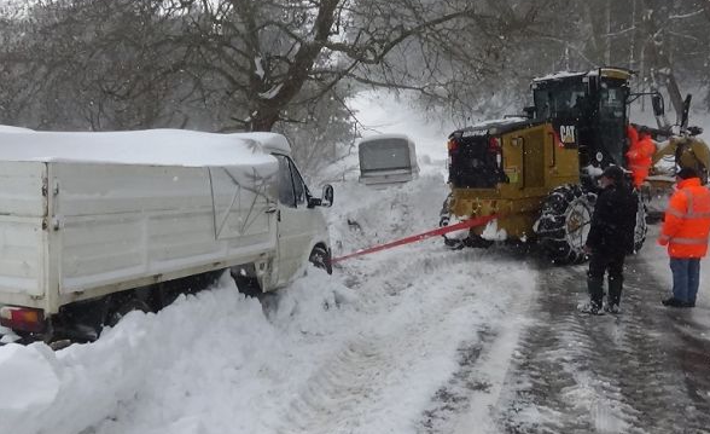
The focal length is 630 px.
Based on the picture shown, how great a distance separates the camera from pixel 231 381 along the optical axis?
4.93 metres

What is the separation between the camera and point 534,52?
25803 mm

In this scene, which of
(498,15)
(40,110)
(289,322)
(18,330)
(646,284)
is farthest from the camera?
(40,110)

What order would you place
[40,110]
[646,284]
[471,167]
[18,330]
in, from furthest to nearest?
[40,110]
[471,167]
[646,284]
[18,330]

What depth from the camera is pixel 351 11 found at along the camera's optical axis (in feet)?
42.6

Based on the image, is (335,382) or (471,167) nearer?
(335,382)

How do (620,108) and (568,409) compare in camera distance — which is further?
(620,108)

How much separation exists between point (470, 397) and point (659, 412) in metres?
1.31

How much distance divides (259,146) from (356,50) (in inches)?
249

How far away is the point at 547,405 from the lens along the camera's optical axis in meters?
4.67

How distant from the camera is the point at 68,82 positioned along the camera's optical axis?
12.6m

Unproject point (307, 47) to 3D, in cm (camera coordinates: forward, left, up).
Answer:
(1283, 99, 348)

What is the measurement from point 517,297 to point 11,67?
10924mm

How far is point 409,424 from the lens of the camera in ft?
14.2

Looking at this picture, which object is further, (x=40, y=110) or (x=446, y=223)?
(x=40, y=110)

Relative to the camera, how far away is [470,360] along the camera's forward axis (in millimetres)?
5613

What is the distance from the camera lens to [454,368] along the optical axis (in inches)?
214

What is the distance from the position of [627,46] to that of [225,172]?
27.8 m

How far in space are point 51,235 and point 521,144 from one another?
809 centimetres

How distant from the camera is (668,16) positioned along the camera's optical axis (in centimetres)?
2728

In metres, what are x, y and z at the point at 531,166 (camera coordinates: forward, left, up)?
(10.67, -2.97, 0.86)

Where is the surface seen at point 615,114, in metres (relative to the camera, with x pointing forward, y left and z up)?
(11.39, -4.65, 1.84)

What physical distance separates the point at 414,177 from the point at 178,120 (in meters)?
8.33
